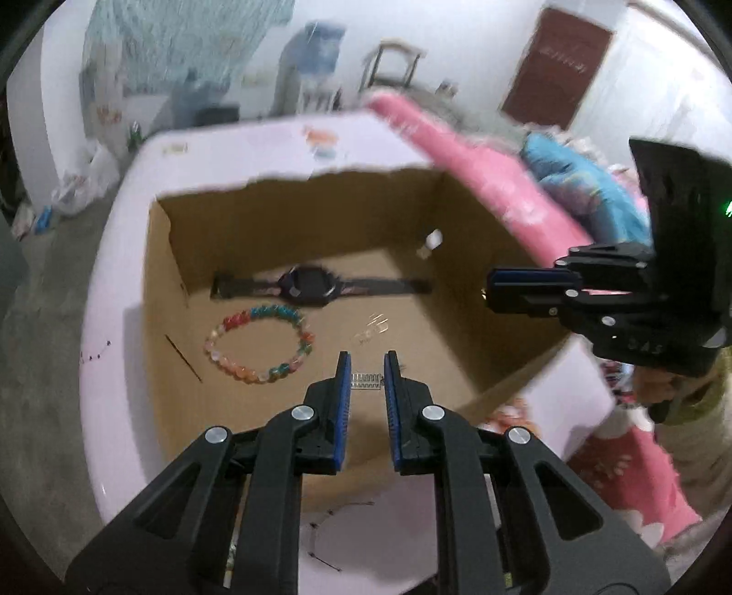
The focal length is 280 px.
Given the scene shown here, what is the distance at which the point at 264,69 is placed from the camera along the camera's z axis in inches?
51.81

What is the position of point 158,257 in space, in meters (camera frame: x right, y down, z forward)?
(-0.137, -0.022, 0.146)

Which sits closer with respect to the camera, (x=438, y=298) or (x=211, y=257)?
(x=211, y=257)

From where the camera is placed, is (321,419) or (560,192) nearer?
(321,419)

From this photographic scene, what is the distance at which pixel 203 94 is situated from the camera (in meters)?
1.140

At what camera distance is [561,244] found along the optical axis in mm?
426

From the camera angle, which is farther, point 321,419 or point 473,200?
point 473,200

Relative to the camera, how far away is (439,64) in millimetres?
1741

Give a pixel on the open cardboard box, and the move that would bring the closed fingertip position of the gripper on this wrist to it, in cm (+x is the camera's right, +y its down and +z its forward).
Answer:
[462, 283], offset (11.1, -4.3, 18.6)

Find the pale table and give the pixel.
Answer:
(114,293)

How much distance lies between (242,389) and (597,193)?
2.565ft

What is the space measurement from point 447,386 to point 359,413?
0.296ft

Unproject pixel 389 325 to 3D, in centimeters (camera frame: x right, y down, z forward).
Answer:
(2.2, 3.4, 27.8)

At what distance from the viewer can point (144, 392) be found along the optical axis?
173mm

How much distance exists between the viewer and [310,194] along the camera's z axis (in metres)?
0.235

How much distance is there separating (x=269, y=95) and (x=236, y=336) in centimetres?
195.8

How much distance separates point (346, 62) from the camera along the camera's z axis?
1507 millimetres

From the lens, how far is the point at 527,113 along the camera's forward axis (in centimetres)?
211.4

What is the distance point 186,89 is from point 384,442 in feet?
6.138
